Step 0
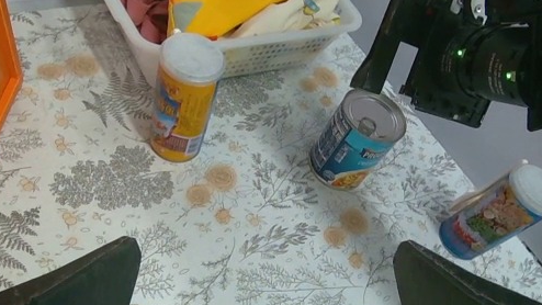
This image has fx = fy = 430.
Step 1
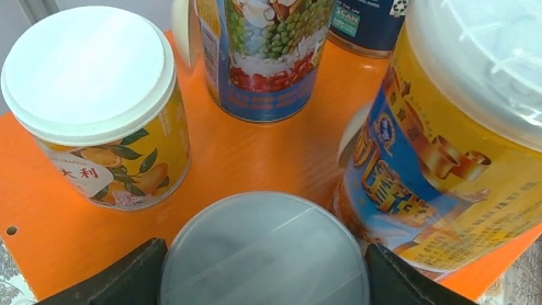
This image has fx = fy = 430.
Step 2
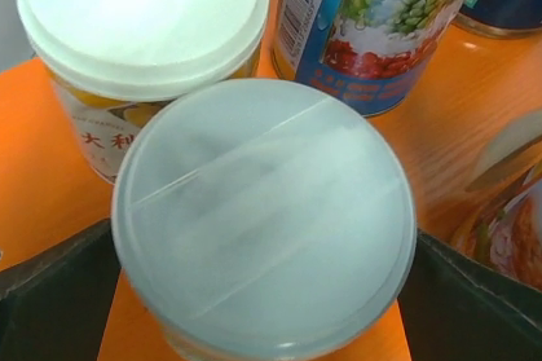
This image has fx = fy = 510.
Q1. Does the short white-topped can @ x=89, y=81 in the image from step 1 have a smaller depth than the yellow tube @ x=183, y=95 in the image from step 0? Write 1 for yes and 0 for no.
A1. 1

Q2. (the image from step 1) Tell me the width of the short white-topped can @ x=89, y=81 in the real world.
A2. 6.6 cm.

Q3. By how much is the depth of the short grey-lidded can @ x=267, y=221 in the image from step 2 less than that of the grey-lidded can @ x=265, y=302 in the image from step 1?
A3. 2.3 cm.

